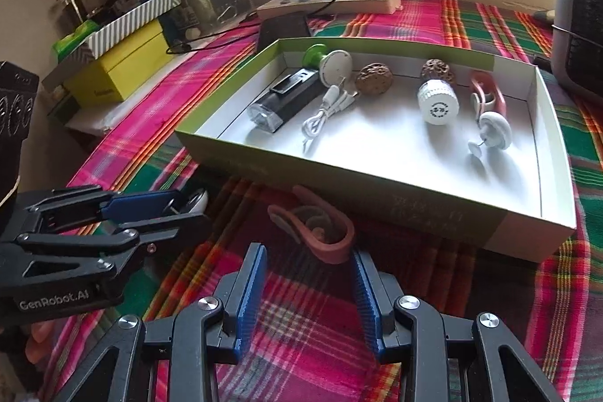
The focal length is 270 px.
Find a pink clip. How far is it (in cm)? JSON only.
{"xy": [315, 224], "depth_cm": 13.6}
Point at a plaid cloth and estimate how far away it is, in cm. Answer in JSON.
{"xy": [308, 394], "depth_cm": 9.2}
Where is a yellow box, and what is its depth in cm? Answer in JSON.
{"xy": [123, 69], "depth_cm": 36.2}
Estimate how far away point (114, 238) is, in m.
0.101
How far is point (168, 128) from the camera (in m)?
0.261
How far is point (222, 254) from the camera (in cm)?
14.9
